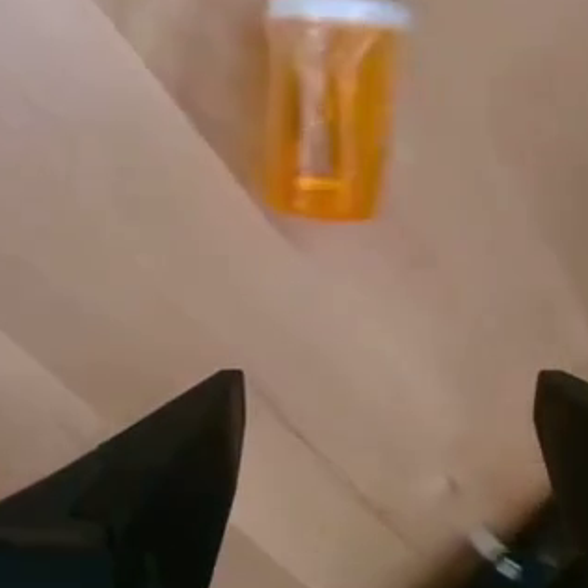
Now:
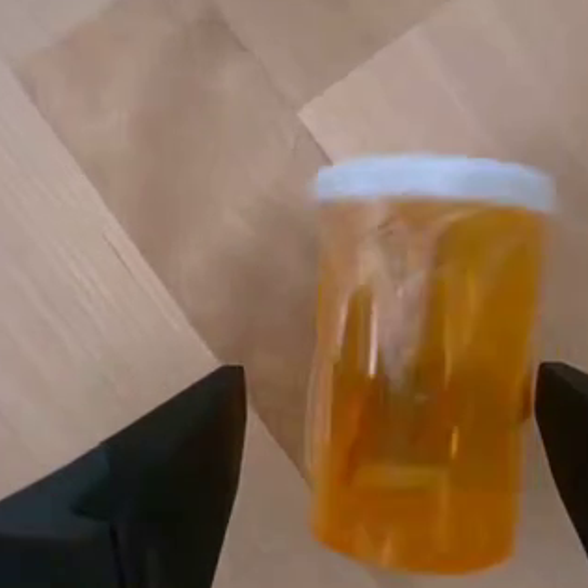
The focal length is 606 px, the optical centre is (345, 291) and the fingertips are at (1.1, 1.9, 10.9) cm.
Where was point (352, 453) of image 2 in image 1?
[293, 169]
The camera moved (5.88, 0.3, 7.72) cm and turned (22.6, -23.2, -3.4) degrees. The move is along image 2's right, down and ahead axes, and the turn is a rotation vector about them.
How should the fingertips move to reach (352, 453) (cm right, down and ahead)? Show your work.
In image 1: (293, 169)
Lens distortion: small
Without the rotation = (293, 169) rotated by (-22.6, 23.2, 3.4) degrees = (549, 419)
Disparity in x = 549 - 352 = 197 px
Pixels from centre = 549 - 345 = 204 px
Depth = (focal length * move right - pixels from centre * move ahead) / disparity = (606 * 5.88 - 204 * 7.72) / 197 = (3563.28 - 1574.88) / 197 = 1988.4 / 197 = 10.1 cm
Right of the camera = (x - centre x) * depth / focal length = (352 - 345) * 10.1 / 606 = 0.1 cm
Down from the camera = (y - centre y) * depth / focal length = (453 - 291) * 10.1 / 606 = 2.7 cm
From the fingertips = (right, down, depth) - fingertips = (0.1, 2.7, 10.1) - (1.1, 1.9, 10.9) = (-1.0, 0.8, -0.8) cm
Would closing now pinch that exact spot? yes
